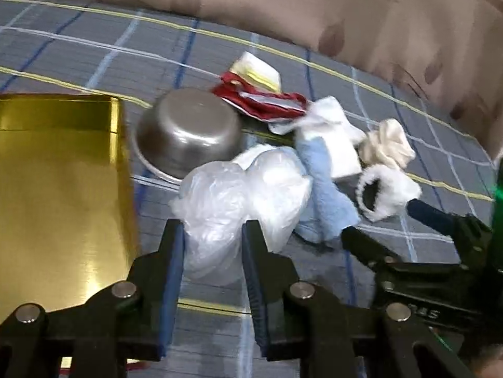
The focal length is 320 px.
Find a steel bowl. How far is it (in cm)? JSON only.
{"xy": [189, 138], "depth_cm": 29.9}
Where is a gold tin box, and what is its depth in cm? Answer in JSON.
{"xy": [20, 200], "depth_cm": 23.7}
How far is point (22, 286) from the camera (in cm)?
18.9
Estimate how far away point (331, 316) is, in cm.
6.4
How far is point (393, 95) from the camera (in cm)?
58.0
